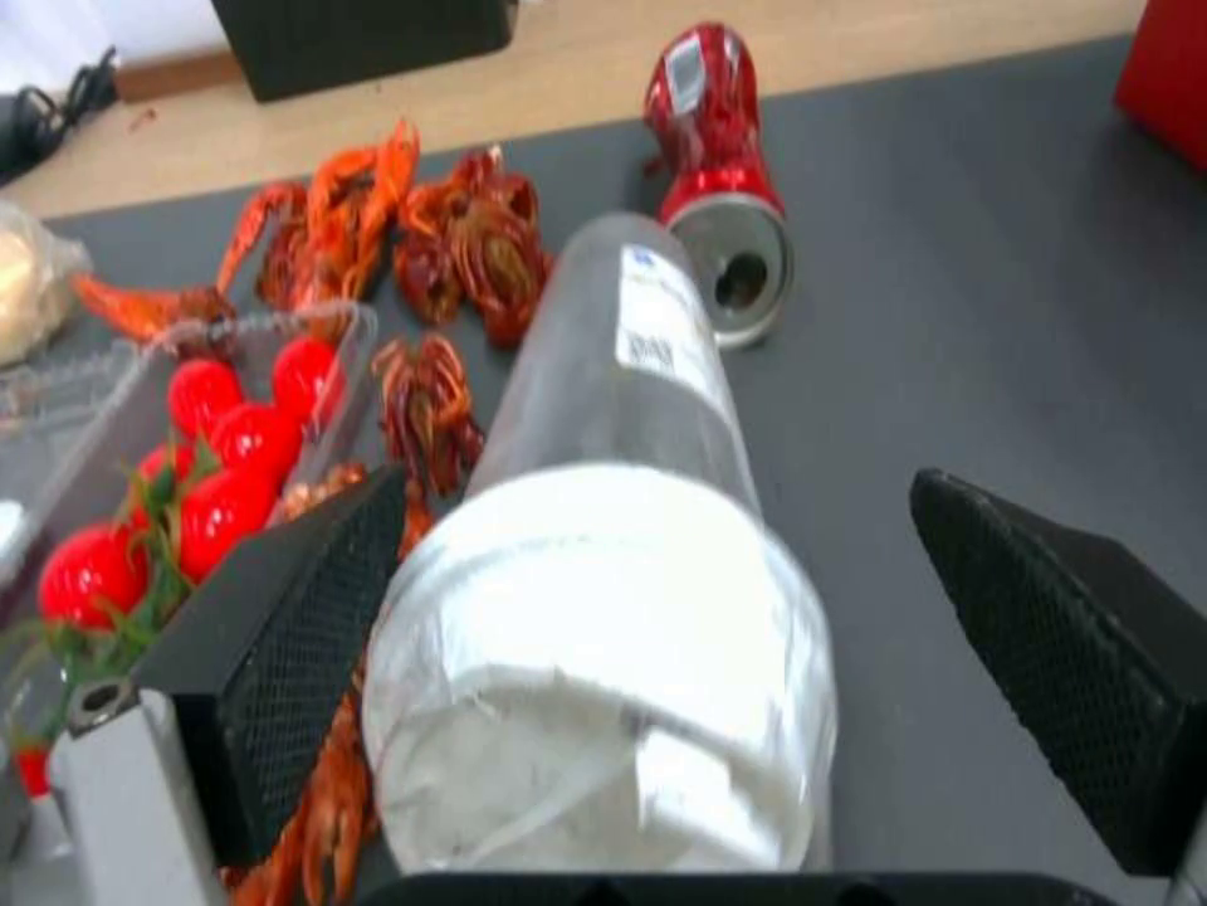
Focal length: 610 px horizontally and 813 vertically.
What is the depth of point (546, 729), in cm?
8.7
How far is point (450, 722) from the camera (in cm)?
8.9
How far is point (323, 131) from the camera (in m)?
0.459
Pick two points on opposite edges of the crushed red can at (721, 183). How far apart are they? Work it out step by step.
Real size ≈ 4.0 cm
Opposite edges: (664, 196), (769, 174)
Size in the image = √((769 - 664)² + (196 - 174)²) = 107 px
